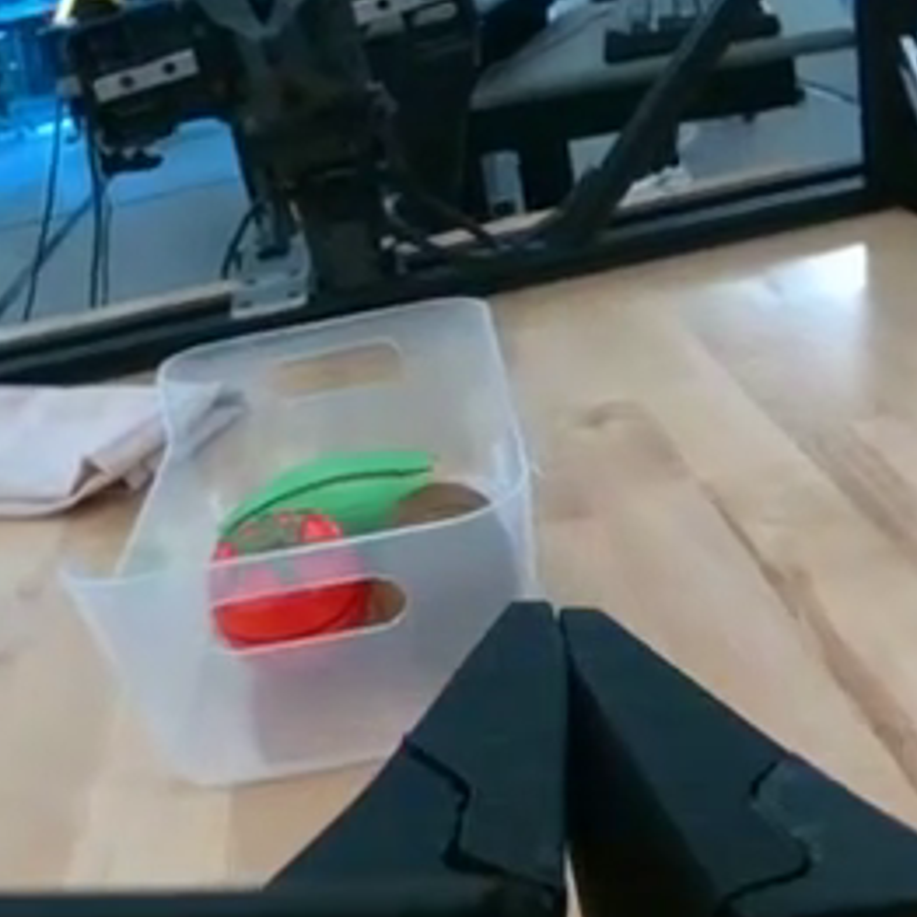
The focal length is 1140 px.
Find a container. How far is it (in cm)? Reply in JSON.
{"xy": [379, 383], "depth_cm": 49.4}
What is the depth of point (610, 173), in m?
0.730
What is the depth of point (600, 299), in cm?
69.8
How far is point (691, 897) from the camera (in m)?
0.065
